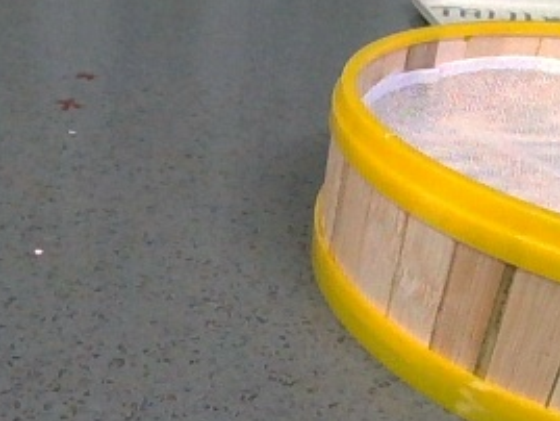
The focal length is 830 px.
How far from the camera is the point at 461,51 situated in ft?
1.246

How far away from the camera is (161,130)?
16.59 inches

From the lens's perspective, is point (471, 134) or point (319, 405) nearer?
point (319, 405)

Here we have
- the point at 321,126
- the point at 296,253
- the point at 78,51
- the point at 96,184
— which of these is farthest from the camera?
the point at 78,51

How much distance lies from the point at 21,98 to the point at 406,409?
290 millimetres

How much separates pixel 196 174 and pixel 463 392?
0.580 ft

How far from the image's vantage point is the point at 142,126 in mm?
422

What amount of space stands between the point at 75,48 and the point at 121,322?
12.24 inches

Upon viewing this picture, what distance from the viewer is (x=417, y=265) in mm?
244

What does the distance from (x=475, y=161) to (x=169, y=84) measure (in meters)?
0.206

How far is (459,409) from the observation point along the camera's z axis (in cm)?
24.3

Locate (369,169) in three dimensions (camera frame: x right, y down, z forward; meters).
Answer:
(0.026, -0.012, 0.255)

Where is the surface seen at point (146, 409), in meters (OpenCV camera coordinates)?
(-0.038, 0.057, 0.231)

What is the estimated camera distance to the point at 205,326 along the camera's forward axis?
271 millimetres

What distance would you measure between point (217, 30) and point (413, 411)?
40.8cm

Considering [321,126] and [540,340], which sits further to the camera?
[321,126]

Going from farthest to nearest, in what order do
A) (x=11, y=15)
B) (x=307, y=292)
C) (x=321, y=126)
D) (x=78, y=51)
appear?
(x=11, y=15) > (x=78, y=51) > (x=321, y=126) > (x=307, y=292)

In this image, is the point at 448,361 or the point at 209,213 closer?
the point at 448,361

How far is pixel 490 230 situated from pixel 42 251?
163 mm

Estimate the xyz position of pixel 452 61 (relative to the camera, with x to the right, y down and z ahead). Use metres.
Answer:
(0.074, -0.064, 0.379)

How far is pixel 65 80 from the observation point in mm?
477

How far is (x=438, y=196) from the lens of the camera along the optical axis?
9.15 inches

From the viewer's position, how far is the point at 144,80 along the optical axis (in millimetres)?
489
